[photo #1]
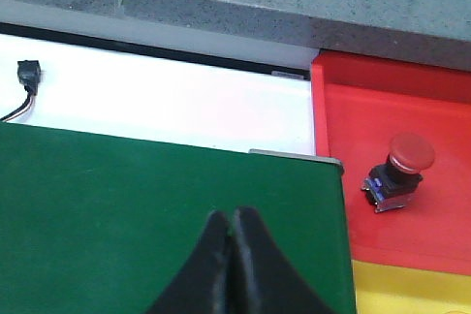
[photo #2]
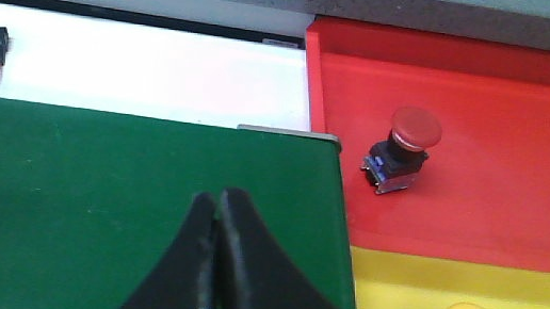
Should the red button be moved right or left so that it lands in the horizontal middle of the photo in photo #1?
Left.
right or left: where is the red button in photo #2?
Right.
